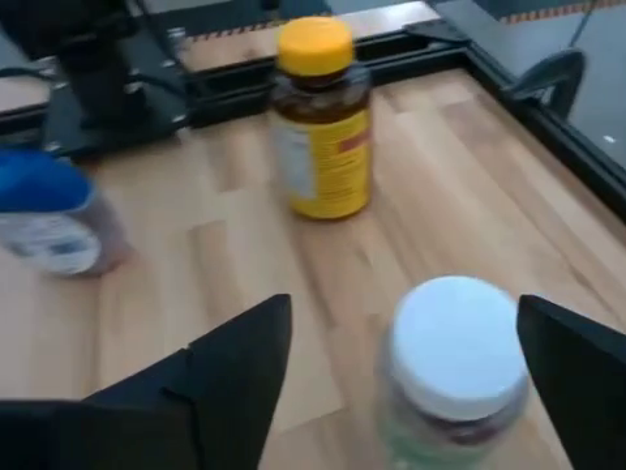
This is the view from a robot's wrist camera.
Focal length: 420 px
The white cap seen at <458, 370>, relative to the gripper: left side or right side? right
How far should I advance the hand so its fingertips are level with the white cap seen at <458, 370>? 24 mm
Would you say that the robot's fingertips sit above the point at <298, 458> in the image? yes
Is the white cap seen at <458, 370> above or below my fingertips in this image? below
